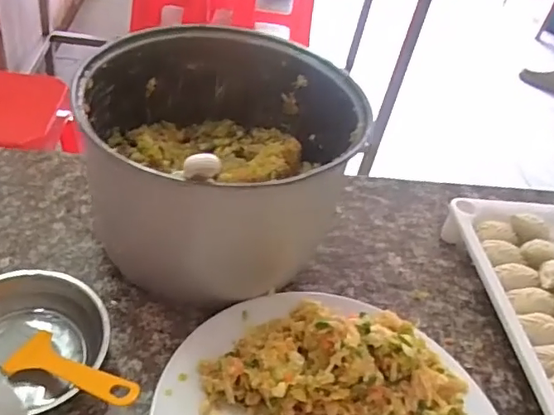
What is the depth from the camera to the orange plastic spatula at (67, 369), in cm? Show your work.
Edge pixels: (10, 356), (140, 392)
Physical size across the line of sight: about 9.4 cm
Size in the image = sqrt((140 - 10)^2 + (392 - 356)^2) = 135 px
Focal length: about 550 px
Depth = focal length * physical size / size in the image = 550 * 9.4 / 135 = 38.3 cm
